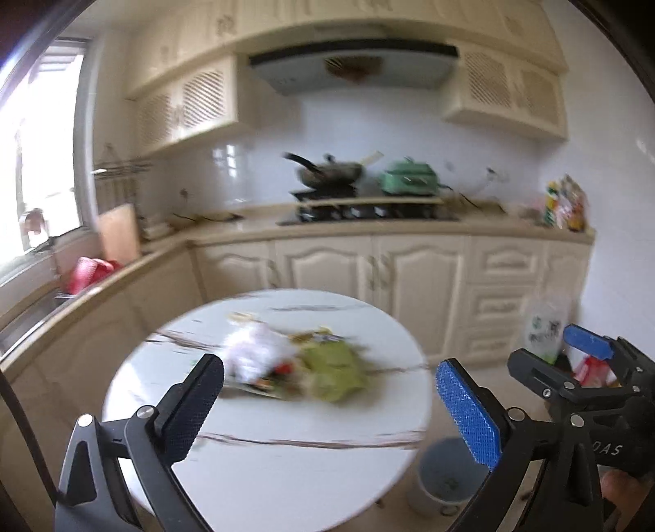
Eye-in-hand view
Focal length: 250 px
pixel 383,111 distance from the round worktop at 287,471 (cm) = 174.6
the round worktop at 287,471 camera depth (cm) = 21.6
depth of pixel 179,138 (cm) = 120.8
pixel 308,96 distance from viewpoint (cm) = 131.3
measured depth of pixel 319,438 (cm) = 25.8
